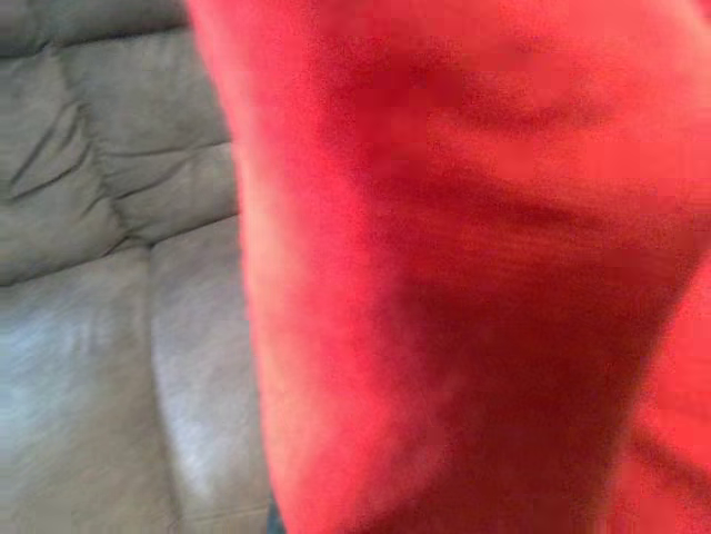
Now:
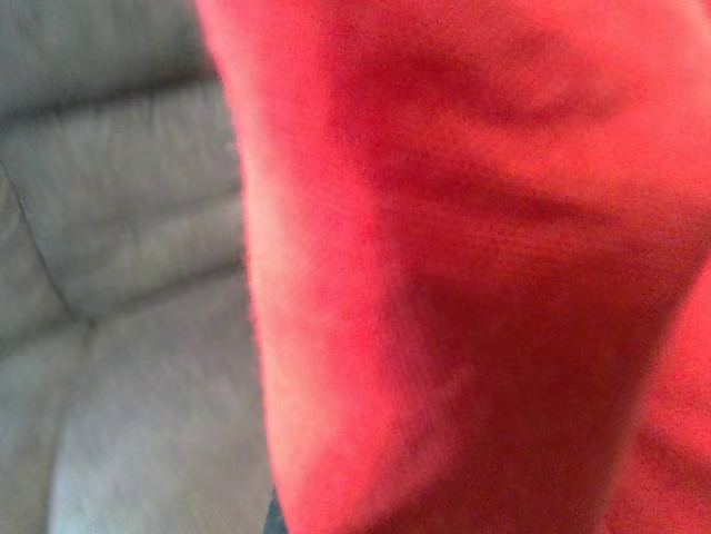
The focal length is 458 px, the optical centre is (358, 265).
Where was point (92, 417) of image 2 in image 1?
[182, 314]
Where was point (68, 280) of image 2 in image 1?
[131, 202]
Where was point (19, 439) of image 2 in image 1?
[117, 333]
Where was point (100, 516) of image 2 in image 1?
[213, 386]
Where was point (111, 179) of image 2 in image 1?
[174, 104]
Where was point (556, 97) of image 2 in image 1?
moved
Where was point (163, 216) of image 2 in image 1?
[222, 142]
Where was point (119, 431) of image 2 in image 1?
[213, 323]
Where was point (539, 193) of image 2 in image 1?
moved
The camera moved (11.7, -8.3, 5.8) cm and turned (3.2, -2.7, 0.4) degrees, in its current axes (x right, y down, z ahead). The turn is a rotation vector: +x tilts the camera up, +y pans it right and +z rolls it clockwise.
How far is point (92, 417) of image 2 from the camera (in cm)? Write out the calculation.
In image 1: (182, 314)
Lens distortion: small
Corrected for the turn = (182, 314) rotated by (-3.2, 2.7, -0.4) degrees = (206, 340)
Disparity in x = 206 - 92 = 114 px
Pixels from centre = 206 - 358 = -152 px
Depth = (focal length * move right - pixels from centre * move ahead) / disparity = (458 * 11.7 - (-152) * 5.8) / 114 = (5358.6 - (-881.6)) / 114 = 6240.2 / 114 = 54.7 cm
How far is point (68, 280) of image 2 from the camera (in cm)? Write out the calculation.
In image 1: (131, 202)
Lens distortion: small
Corrected for the turn = (131, 202) rotated by (-3.2, 2.7, -0.4) degrees = (158, 230)
Disparity in x = 158 - 68 = 90 px
Pixels from centre = 158 - 358 = -200 px
Depth = (focal length * move right - pixels from centre * move ahead) / disparity = (458 * 11.7 - (-200) * 5.8) / 90 = (5358.6 - (-1160)) / 90 = 6518.6 / 90 = 72.4 cm
